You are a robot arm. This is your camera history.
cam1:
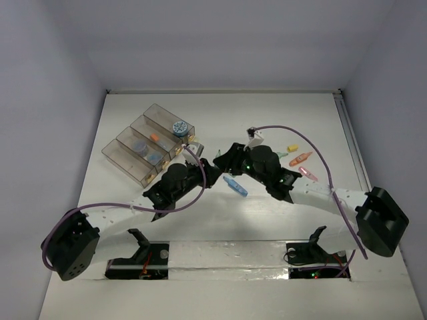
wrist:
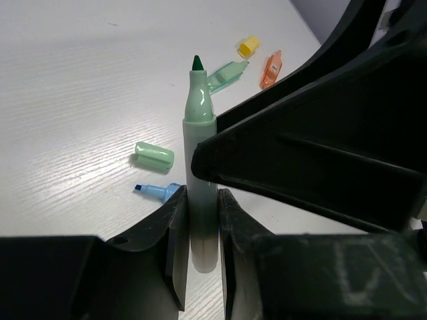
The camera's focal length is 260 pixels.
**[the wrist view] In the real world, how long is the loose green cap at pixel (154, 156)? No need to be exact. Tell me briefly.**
4 cm.

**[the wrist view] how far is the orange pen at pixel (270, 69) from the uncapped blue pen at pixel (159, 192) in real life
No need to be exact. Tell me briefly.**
About 30 cm apart.

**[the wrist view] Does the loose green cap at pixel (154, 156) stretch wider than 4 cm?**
no

